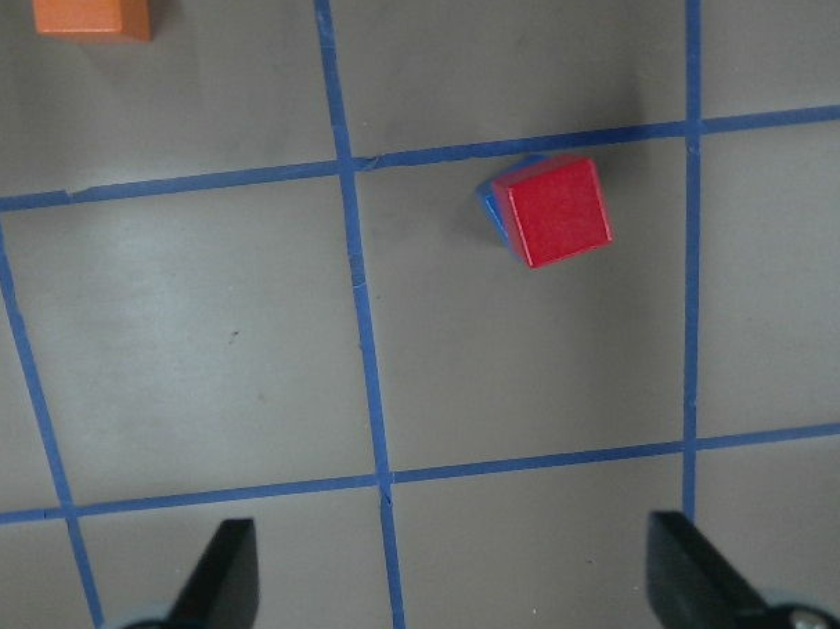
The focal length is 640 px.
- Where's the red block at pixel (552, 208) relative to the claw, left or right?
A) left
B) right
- B
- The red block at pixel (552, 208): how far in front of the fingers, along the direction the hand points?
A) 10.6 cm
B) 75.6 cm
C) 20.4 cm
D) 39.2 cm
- C
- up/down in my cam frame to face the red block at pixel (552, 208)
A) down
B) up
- B
